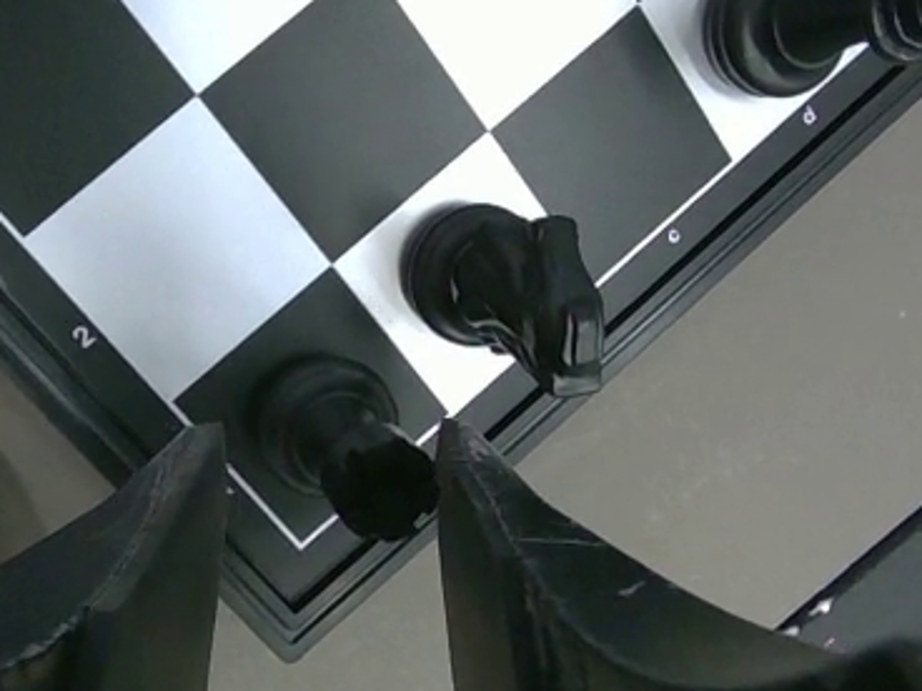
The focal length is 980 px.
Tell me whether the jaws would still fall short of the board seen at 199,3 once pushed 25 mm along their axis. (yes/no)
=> yes
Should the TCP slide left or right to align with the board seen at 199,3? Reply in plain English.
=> Confirmed: left.
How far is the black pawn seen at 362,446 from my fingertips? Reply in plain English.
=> About 17 mm.
